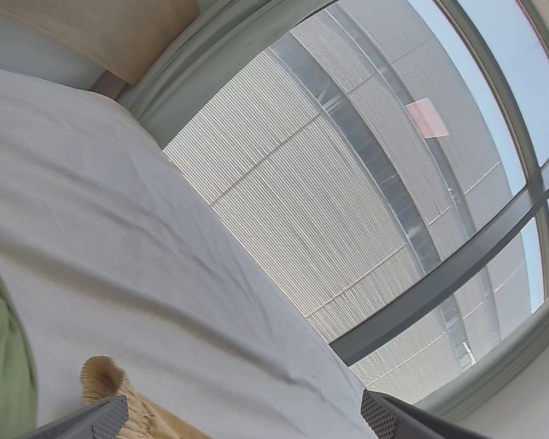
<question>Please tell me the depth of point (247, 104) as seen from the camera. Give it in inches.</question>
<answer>41.0</answer>
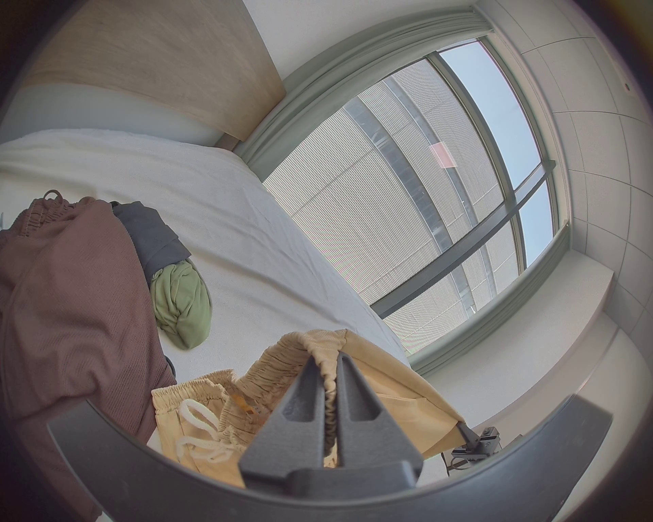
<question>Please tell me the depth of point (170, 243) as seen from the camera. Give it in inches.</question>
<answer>8.9</answer>
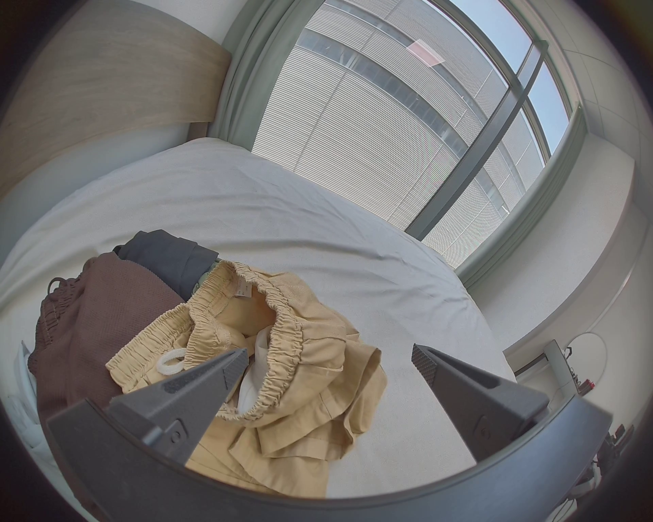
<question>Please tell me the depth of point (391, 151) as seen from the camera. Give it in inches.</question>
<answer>40.3</answer>
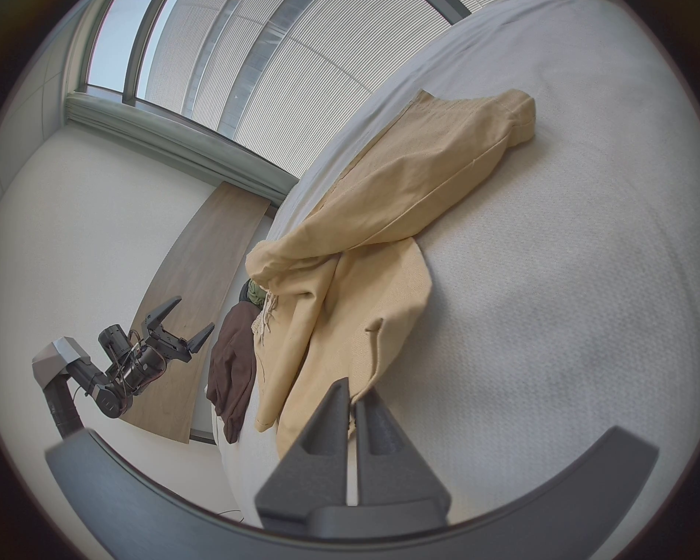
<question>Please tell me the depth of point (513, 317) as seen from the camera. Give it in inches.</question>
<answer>2.6</answer>
